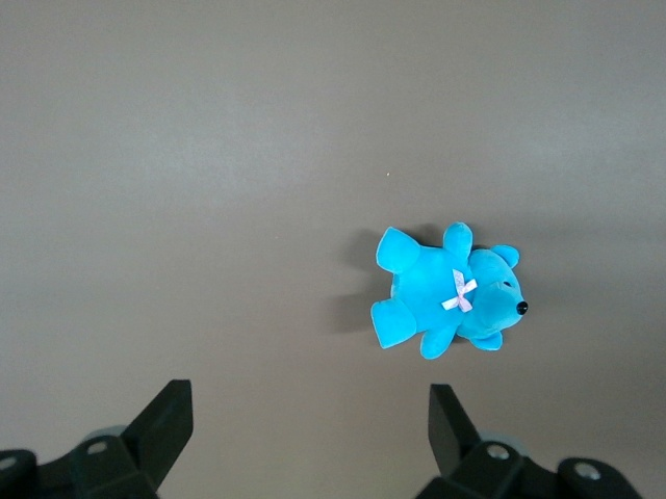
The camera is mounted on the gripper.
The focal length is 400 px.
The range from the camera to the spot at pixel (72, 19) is 508 mm.
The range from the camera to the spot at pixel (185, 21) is 503 mm.
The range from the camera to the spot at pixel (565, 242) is 535 mm.
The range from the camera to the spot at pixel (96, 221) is 552 mm.
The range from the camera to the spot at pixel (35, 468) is 95 mm.
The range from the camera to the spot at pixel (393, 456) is 600 mm.
